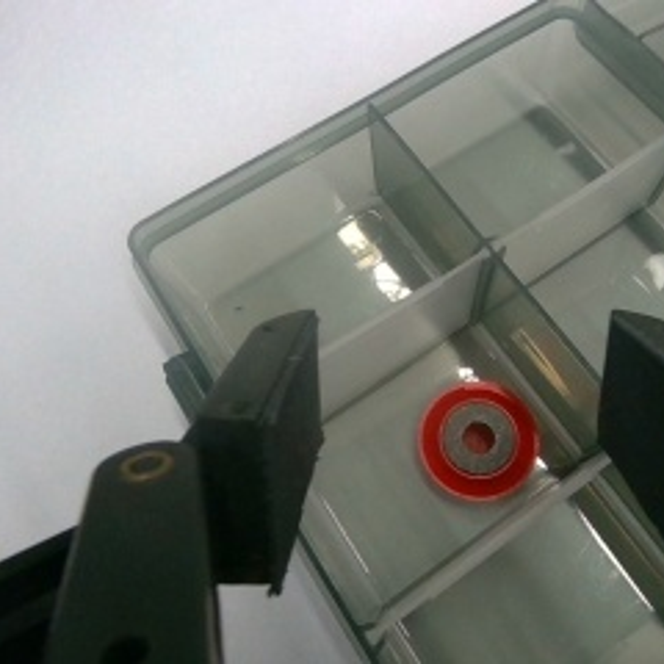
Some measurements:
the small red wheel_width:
1.1 inches
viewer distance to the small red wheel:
6.0 inches
